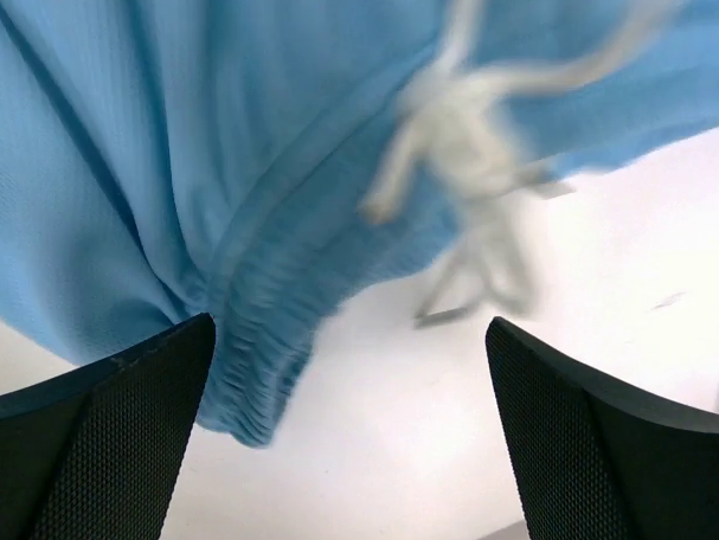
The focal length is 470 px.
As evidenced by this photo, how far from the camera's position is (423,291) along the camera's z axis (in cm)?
21.1

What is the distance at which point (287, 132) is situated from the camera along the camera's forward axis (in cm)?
15.1

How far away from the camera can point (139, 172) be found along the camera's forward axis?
0.14 meters

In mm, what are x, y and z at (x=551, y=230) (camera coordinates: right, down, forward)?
(86, -18, 205)

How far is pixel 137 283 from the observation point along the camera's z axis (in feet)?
0.55

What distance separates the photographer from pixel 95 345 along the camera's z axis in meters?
0.17

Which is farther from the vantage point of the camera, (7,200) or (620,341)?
(620,341)

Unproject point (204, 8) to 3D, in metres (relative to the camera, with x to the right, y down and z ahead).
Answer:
(-0.042, -0.070, 0.124)

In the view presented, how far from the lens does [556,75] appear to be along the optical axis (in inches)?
6.24

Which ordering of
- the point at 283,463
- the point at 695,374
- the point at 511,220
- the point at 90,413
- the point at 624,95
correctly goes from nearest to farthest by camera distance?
1. the point at 90,413
2. the point at 624,95
3. the point at 511,220
4. the point at 283,463
5. the point at 695,374

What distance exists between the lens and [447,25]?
0.14 m

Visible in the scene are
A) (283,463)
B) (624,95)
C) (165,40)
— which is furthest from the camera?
(283,463)

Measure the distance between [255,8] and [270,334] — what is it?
10.8cm

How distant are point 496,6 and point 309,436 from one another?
8.88 inches

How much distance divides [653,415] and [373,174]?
0.368ft

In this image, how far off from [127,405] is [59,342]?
9.1 cm

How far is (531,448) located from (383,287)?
107 millimetres

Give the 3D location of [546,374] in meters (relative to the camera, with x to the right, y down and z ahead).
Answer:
(0.040, 0.022, 0.097)

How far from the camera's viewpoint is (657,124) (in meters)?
0.17

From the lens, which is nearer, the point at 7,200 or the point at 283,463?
the point at 7,200

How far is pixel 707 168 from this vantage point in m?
0.20

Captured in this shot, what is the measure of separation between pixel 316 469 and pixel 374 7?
25.4 centimetres

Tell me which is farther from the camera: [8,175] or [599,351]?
[599,351]
